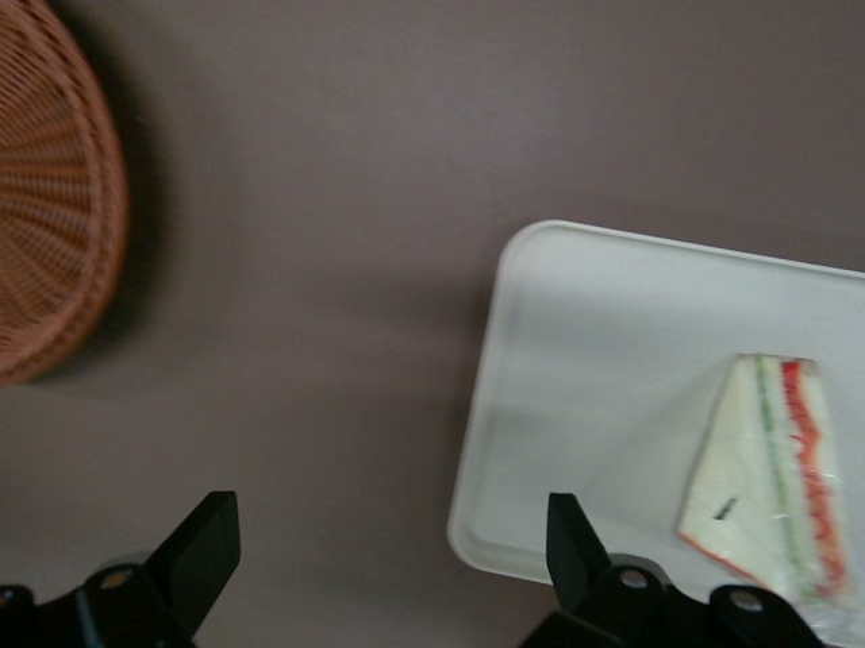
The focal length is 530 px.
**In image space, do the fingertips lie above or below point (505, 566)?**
above

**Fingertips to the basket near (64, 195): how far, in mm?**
344 mm

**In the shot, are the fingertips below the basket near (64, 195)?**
yes

